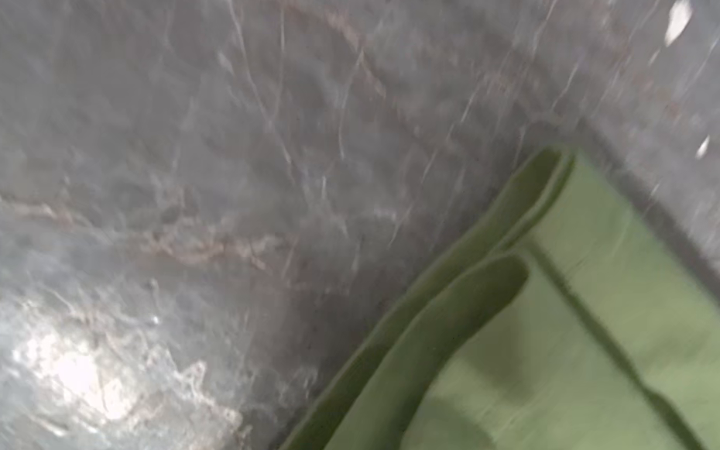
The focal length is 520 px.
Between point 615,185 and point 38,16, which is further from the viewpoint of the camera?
point 615,185

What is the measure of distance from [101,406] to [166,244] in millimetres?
37

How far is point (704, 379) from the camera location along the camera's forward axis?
134 mm

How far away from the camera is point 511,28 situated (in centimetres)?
12.5

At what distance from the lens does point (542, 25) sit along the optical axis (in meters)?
0.12

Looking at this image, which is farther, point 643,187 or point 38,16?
point 643,187

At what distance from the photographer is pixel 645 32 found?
12.9 centimetres

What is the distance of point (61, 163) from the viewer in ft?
0.39

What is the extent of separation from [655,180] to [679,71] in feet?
0.09

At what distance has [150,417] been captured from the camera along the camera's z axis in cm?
13.0

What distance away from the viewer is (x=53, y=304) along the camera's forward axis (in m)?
0.12

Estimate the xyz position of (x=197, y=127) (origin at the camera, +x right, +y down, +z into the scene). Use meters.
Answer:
(-0.034, -0.020, 0.121)

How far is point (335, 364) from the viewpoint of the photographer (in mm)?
133

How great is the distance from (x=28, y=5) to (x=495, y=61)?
3.85 inches

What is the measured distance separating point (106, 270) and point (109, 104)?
0.108 feet

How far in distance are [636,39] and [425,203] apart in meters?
0.07

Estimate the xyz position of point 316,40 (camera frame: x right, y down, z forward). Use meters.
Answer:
(-0.009, -0.039, 0.121)

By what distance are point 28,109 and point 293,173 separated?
0.05 metres

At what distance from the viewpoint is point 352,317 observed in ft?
0.43

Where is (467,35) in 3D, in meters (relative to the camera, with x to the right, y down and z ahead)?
(0.027, -0.043, 0.124)
